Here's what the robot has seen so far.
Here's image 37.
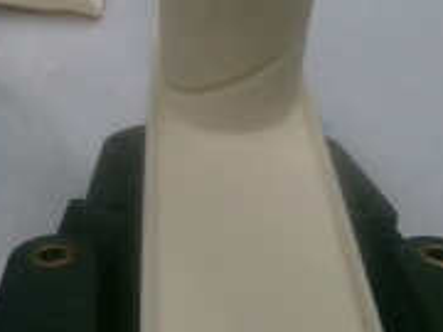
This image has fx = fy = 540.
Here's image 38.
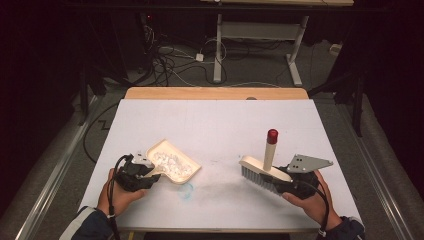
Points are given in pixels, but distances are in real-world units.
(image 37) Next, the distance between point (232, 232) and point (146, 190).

0.6 in

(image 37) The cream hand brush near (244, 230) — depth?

3.1 in

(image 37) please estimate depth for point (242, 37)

3.4 in

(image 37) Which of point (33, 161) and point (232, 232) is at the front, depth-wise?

point (232, 232)

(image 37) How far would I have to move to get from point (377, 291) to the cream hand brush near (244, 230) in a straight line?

0.8 in

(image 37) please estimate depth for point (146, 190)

3.3 in

